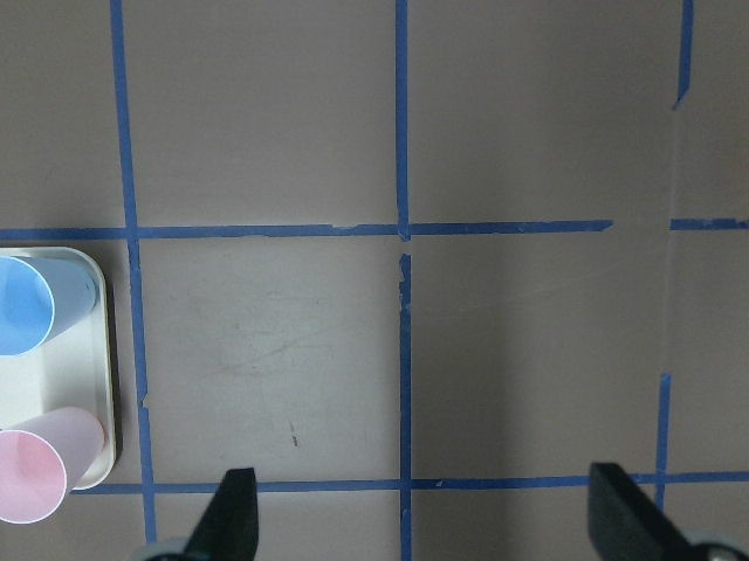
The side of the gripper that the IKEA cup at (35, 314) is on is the left.
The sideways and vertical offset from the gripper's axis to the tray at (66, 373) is 30 centimeters to the left and 6 centimeters down.
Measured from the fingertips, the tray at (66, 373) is 44 centimeters away.
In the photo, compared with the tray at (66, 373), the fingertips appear lower.
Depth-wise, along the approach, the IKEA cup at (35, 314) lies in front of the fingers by 30 centimeters.
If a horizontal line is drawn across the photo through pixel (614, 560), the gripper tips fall above it.
